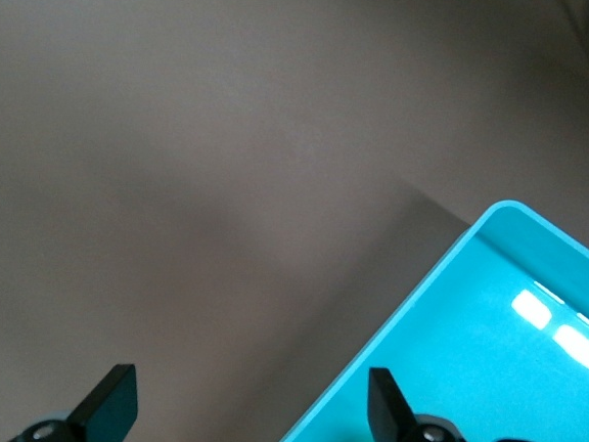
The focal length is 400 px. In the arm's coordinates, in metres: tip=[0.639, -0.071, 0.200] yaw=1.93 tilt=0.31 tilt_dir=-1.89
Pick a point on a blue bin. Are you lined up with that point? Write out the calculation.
Blue bin: at (494, 348)
Going straight down, the gripper lands at: (323, 312)
Error right in the picture ≈ 0.145 m
Error up in the picture ≈ -0.029 m
Picture right, in the arm's axes = (cos(yaw), sin(yaw)) = (cos(1.93), sin(1.93)) = (-0.352, 0.936)
Picture up, in the arm's axes = (-sin(yaw), cos(yaw)) = (-0.936, -0.352)
Move = error right × picture right + error up × picture up = 0.145 × (-0.352, 0.936) + (-0.029) × (-0.936, -0.352) = (-0.024, 0.146) m
Target = tip + move = (0.639, -0.071) + (-0.024, 0.146) = (0.615, 0.075) m
Length of the move = √((-0.024)² + 0.146²) = 0.148 m
Lined up (within 0.02 m)? 0.148 ≥ 0.02, so no
